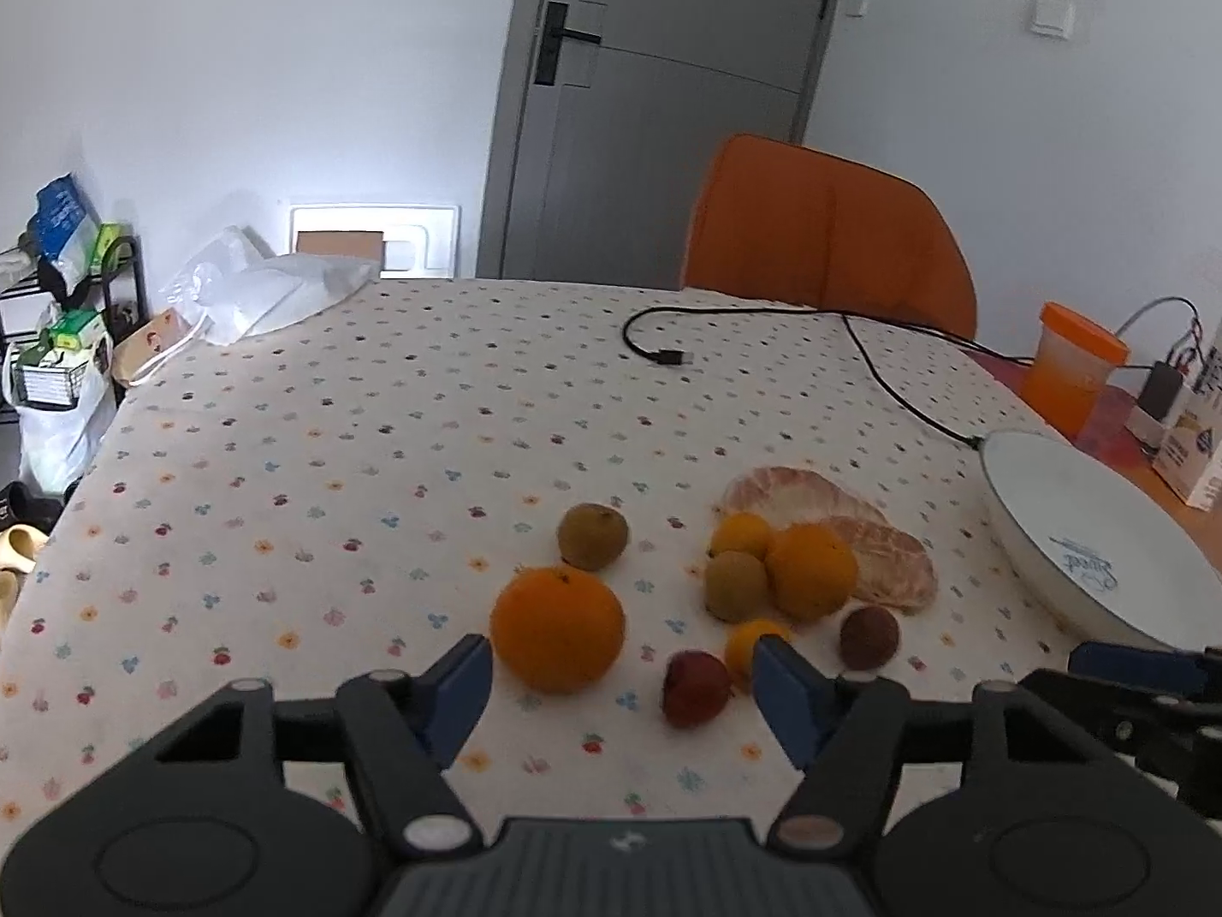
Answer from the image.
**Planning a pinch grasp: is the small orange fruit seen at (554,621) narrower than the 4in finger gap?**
Yes.

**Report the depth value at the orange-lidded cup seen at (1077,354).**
I'd estimate 477mm.

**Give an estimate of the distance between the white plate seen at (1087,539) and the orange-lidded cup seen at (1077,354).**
I get 243mm.

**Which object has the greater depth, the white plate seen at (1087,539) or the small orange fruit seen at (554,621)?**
The white plate is more distant.

